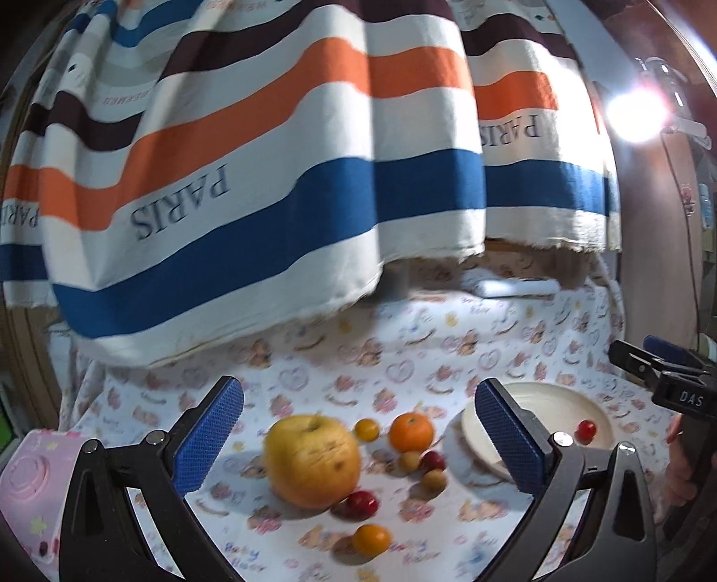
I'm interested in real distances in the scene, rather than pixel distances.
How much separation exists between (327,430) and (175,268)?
0.22 m

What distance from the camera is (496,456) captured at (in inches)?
8.82

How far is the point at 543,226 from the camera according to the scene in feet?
0.95

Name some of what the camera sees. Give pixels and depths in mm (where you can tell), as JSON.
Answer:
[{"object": "striped blanket", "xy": [251, 170], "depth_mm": 231}, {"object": "large yellow apple", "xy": [313, 461], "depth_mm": 180}, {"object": "orange", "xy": [411, 431], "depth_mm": 253}, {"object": "pink case", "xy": [32, 488]}]

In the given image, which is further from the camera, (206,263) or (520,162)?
(520,162)

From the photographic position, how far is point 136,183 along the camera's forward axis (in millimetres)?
198

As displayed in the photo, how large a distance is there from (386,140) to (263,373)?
0.988 feet

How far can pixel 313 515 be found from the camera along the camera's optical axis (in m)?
0.18

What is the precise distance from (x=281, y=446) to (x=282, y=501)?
0.234ft

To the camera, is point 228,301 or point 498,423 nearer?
point 498,423

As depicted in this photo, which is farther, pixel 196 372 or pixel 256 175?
pixel 196 372

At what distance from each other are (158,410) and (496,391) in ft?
1.31

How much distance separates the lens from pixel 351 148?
19.9cm

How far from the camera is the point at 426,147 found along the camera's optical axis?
246 millimetres

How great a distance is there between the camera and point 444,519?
16.8 centimetres

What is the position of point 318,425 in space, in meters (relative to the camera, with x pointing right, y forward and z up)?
(-0.033, 0.217, -0.108)

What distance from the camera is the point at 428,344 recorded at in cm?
33.2

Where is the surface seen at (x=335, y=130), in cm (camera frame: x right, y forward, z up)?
(-1.7, 19.0, 13.5)
